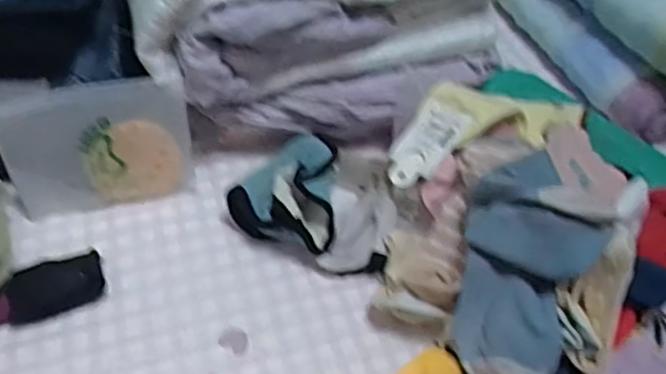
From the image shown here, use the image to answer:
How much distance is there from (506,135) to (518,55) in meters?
0.264

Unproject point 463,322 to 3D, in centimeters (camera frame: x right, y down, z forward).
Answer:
(9.9, 10.2, 47.5)

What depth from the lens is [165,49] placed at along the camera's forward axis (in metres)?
0.559

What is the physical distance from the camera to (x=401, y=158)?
57.6 cm

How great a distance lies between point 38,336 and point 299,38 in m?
0.336

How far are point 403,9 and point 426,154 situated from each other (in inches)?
6.36

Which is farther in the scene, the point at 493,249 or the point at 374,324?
the point at 374,324

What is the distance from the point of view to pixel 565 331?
462mm

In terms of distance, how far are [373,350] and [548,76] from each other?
460 mm

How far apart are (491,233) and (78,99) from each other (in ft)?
1.228

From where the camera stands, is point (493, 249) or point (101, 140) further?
point (101, 140)

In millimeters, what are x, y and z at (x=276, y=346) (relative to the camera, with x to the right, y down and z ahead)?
(-46, 130, 512)

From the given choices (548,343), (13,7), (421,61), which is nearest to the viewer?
(548,343)

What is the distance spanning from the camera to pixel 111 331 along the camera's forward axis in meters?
0.514

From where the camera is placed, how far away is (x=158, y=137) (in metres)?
0.571

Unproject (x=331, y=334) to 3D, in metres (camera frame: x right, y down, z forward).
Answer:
(-0.001, 0.123, 0.525)

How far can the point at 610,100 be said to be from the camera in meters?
0.714

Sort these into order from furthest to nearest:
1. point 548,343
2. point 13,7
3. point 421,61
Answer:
1. point 421,61
2. point 13,7
3. point 548,343

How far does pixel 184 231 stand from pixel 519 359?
0.316 meters

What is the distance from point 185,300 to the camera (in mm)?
538

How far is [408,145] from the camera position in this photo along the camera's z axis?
58.0 centimetres

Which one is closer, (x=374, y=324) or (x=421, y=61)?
(x=374, y=324)

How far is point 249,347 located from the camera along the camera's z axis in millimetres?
511
